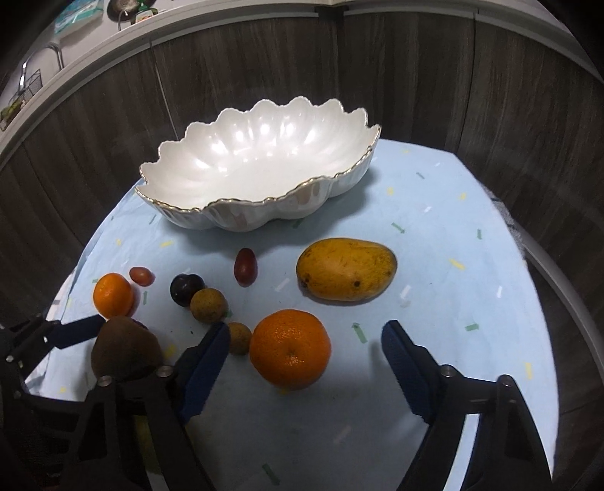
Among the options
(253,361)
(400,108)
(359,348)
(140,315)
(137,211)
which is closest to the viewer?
(253,361)

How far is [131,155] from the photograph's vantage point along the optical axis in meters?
0.386

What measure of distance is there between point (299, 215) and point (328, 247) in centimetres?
4.7

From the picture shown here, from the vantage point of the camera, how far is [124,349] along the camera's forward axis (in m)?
0.107

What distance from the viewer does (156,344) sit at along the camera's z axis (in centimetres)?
13.2

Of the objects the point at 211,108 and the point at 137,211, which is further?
the point at 211,108

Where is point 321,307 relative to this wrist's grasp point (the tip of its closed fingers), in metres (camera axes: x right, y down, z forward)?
(0.010, -0.002, 0.038)

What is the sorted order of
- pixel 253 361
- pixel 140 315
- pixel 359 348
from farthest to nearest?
pixel 140 315 > pixel 359 348 > pixel 253 361

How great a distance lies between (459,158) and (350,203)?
0.911 feet

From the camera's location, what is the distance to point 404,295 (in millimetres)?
165

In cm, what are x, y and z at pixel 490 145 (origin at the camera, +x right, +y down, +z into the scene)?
(29.8, -18.6, 25.1)

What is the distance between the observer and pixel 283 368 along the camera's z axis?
11.3cm

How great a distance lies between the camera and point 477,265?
6.77 inches

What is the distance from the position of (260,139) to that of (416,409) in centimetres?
37.6

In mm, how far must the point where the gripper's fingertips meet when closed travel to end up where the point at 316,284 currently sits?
33

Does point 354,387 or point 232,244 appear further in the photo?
point 232,244

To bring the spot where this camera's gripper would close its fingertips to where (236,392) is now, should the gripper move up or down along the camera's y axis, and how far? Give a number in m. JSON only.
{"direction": "down", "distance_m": 0.051}

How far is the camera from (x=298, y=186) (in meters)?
0.150

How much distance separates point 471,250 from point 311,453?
0.707 feet

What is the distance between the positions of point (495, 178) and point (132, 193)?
1.991 feet

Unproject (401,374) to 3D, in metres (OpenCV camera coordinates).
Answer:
(0.041, 0.049, 0.085)

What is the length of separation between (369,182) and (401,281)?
5.56 inches

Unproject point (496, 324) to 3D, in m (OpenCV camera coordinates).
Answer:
(0.154, 0.052, 0.134)

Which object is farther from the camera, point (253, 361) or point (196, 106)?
point (196, 106)

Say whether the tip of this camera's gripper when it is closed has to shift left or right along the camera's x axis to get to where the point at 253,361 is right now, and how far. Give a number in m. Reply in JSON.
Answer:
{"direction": "left", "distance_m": 0.032}

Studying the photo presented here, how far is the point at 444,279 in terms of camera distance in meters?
0.169

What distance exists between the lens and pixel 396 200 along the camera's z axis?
236 mm
